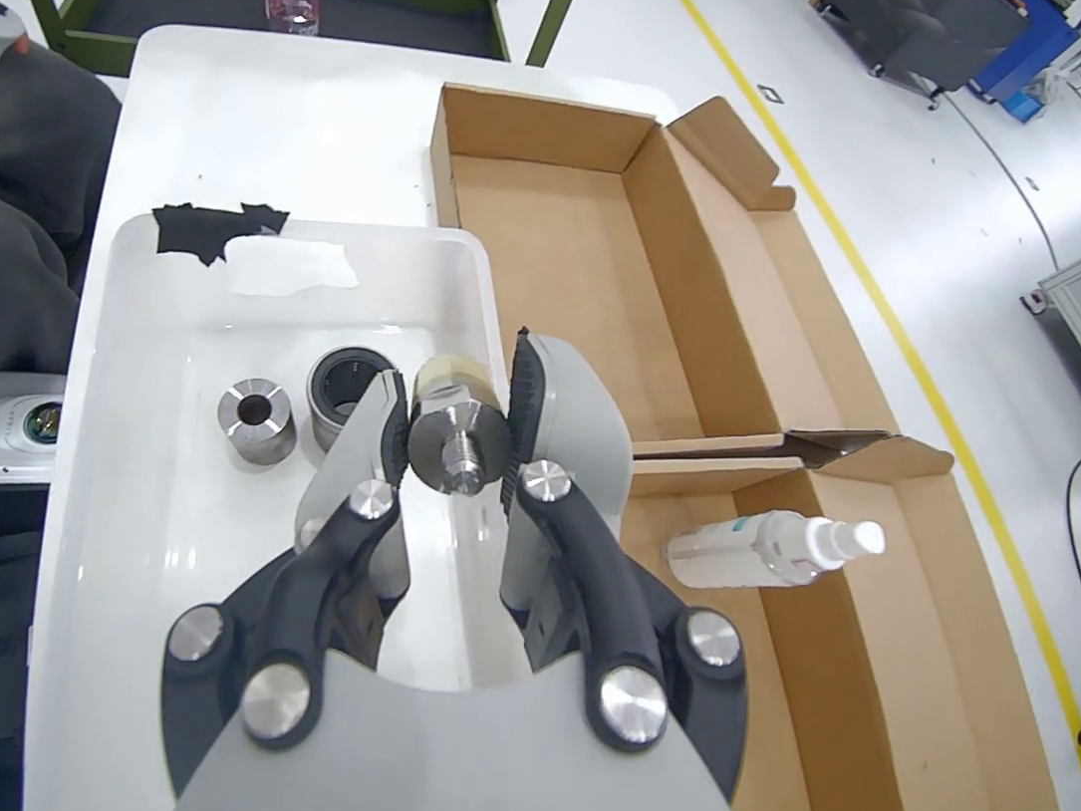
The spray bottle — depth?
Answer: Estimated at 251 mm.
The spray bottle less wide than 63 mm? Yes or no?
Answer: yes
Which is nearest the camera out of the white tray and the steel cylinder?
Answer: The closer one is the white tray.
